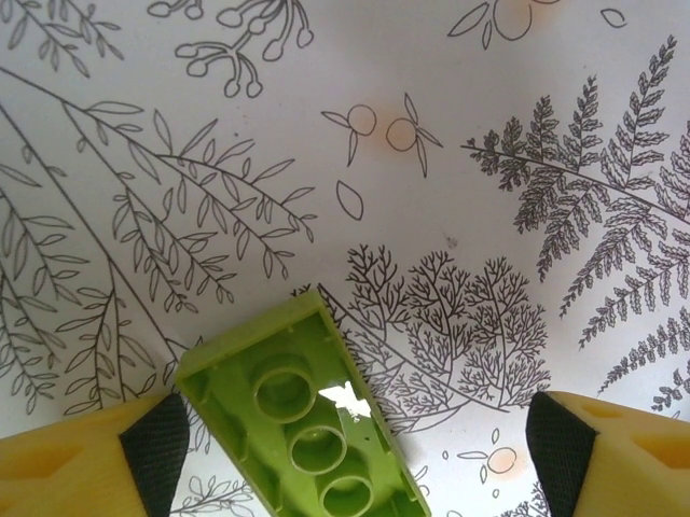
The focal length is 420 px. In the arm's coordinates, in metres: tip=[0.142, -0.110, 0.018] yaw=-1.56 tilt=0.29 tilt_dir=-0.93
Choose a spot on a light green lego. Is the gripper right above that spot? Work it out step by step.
Light green lego: at (307, 421)
Where the gripper would land: (353, 403)
Gap right in the image ≈ -0.011 m
Gap up in the image ≈ 0.000 m
Image right, in the arm's axes = (cos(yaw), sin(yaw)) = (cos(-1.56), sin(-1.56)) = (0.011, -1.000)
Image up, in the arm's axes = (-sin(yaw), cos(yaw)) = (1.000, 0.011)
Move = gap right * image right + gap up * image up = -0.011 * (0.011, -1.000) + 0.000 * (1.000, 0.011) = (0.000, 0.011) m
New position = tip + move = (0.142, -0.110) + (0.000, 0.011) = (0.142, -0.099) m
Length of the move = sqrt(0.000^2 + 0.011^2) = 0.011 m
Lined up (within 0.02 m)? 0.011 < 0.02, so yes
